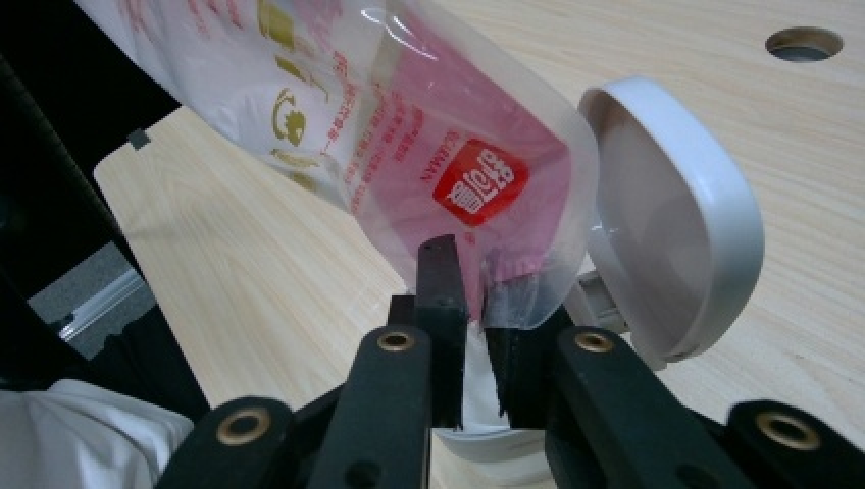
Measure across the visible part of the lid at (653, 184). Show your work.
True size ~ 7.2 cm
Edge pixels: (611, 84), (719, 336)
Size in pixels = sqrt((719 - 611)**2 + (336 - 84)**2) = 274 px
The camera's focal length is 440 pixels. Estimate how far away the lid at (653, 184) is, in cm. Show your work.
Distance = focal length * true size / size in pixels = 440 * 7.2 / 274 = 11.6 cm
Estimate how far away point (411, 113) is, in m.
0.10
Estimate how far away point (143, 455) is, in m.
0.32
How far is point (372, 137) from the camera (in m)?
0.11
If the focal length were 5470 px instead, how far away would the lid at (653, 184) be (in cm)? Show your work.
Distance = focal length * true size / size in pixels = 5470 * 7.2 / 274 = 143.7 cm
